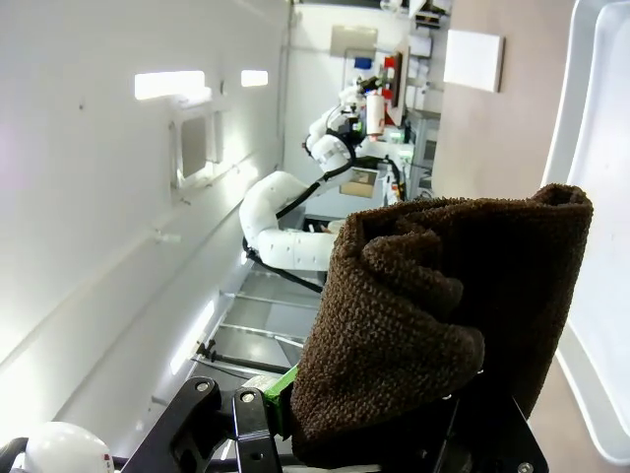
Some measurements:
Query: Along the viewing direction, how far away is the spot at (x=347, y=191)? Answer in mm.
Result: 3373 mm
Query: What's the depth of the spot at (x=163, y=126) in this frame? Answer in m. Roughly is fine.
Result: 2.47 m
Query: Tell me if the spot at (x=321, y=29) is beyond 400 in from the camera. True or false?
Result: false
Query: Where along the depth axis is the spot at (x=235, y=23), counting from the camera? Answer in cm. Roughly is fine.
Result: 329 cm
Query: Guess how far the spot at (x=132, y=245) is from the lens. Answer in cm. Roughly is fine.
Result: 231 cm
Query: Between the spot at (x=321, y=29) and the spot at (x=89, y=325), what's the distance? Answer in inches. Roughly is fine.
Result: 222 in
